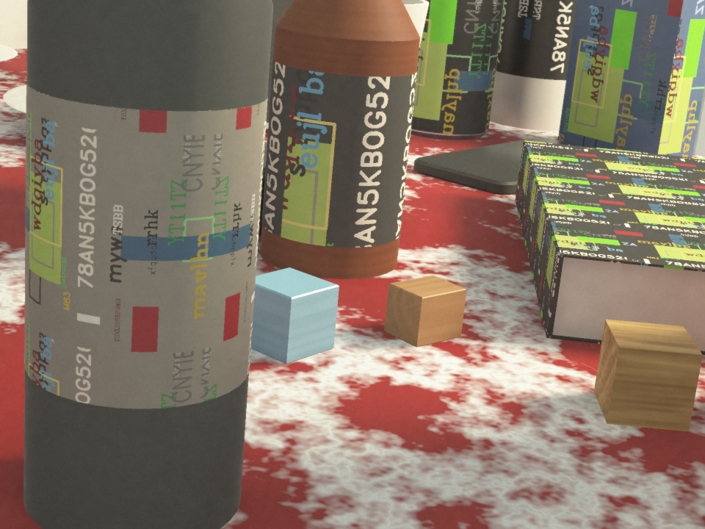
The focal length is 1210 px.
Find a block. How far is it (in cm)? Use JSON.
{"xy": [424, 311], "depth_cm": 46.6}
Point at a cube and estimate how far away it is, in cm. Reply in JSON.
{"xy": [293, 315], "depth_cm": 43.7}
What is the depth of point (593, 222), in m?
0.535
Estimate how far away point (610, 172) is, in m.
0.642
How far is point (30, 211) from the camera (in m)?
0.300
